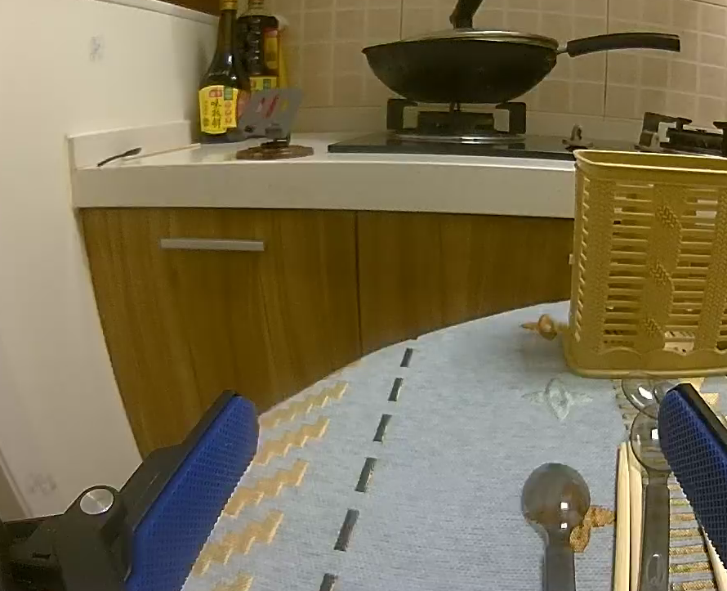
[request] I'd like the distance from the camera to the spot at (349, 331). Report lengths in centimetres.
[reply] about 58.5 centimetres
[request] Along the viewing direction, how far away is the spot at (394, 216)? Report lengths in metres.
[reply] about 0.522 metres
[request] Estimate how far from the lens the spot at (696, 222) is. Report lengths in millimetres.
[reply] about 253 millimetres
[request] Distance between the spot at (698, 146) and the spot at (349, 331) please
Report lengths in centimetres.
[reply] about 61.0 centimetres
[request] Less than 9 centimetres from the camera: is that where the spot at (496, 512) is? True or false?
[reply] false
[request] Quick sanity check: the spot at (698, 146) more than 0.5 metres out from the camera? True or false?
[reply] true
